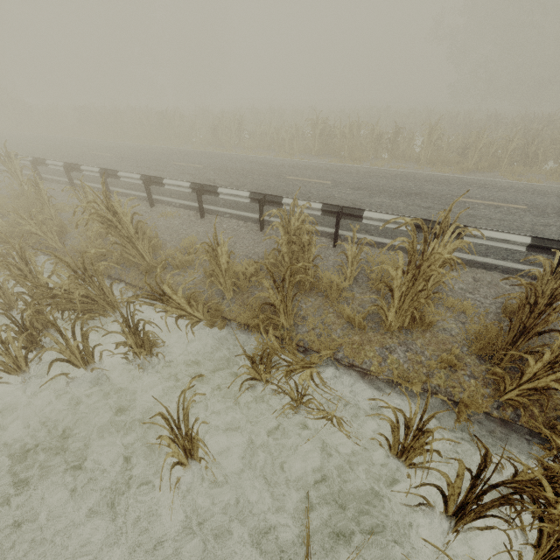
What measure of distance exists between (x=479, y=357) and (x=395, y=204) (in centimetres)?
554

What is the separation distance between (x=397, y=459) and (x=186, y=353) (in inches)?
141

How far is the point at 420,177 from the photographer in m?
11.0

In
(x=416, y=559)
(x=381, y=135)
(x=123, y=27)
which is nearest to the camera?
(x=416, y=559)

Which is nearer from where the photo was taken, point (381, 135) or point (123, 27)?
point (381, 135)

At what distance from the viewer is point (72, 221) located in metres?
8.00

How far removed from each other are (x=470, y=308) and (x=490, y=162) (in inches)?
455

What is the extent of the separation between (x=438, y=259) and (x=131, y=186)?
10.5m

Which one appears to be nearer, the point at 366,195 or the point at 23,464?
the point at 23,464

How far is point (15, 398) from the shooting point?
4375 millimetres

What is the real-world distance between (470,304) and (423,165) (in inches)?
437

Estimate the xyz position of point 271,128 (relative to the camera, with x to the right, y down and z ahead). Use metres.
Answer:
(-0.53, -9.69, 17.88)

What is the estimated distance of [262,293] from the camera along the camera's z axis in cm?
368

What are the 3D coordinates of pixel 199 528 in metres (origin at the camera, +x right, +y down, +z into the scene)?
(-0.88, 2.73, 3.08)

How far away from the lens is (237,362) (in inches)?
184

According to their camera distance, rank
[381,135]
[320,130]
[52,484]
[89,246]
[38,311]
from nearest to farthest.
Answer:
1. [52,484]
2. [38,311]
3. [89,246]
4. [381,135]
5. [320,130]

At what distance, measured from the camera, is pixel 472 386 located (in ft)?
12.2

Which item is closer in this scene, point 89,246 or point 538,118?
point 89,246

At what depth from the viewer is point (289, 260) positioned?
4887 mm

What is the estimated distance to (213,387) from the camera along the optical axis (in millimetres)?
4520
